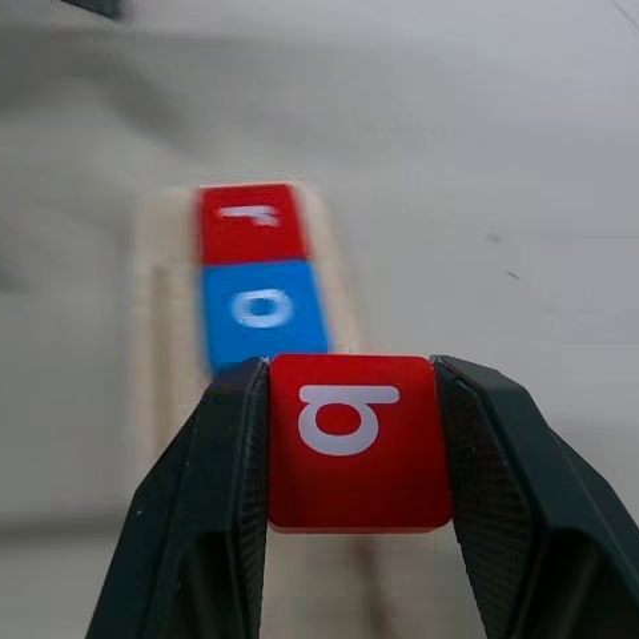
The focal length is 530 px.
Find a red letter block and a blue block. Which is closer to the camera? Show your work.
Red letter block: at (357, 446), depth: about 8.7 cm
Blue block: at (260, 305), depth: about 14.0 cm
Compare the depths: 8.7 < 14.0
Closer to the camera: red letter block
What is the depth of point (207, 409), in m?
0.077
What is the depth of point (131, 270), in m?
0.155
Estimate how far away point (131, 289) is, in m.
0.152
